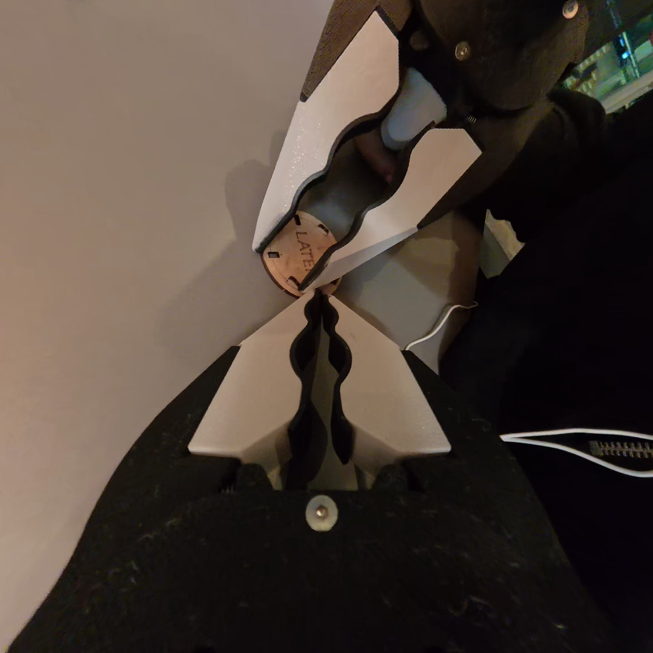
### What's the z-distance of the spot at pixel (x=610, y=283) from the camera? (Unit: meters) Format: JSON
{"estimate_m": 0.152}

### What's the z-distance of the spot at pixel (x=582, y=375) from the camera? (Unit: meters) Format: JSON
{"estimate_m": 0.147}

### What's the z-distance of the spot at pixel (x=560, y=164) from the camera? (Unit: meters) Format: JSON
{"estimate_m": 0.228}

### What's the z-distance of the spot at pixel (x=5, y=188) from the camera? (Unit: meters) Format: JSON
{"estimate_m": 0.092}

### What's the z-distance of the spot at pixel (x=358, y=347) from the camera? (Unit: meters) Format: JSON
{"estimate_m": 0.098}

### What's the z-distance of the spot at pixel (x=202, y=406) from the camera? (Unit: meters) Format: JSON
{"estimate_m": 0.075}

